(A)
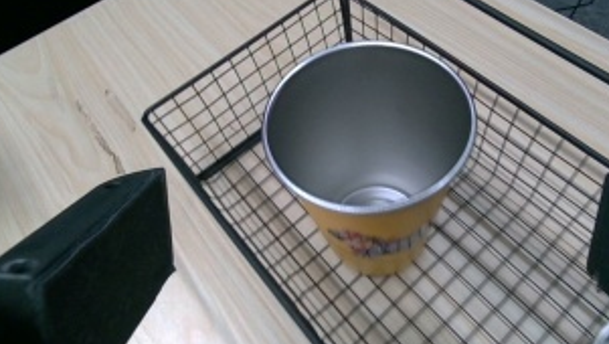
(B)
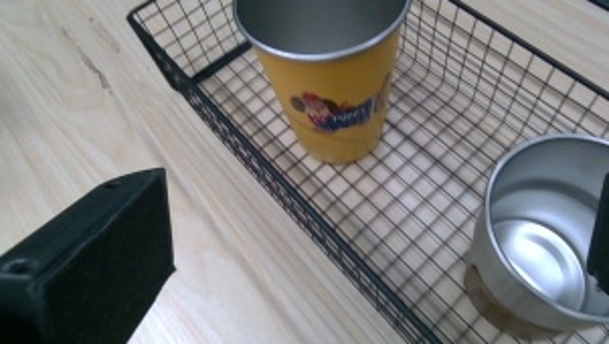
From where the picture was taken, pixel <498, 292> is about 18.6 cm away.
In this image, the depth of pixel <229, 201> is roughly 28.9 cm.
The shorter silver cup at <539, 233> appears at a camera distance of 24.3 cm.
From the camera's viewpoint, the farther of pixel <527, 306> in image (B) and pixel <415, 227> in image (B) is pixel <415, 227> in image (B).
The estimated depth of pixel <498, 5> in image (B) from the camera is 33.6 cm.
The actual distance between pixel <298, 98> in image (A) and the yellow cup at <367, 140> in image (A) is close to 6.1 cm.
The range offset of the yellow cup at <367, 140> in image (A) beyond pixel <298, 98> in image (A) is 4.4 cm.
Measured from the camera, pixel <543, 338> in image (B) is 21.5 cm away.
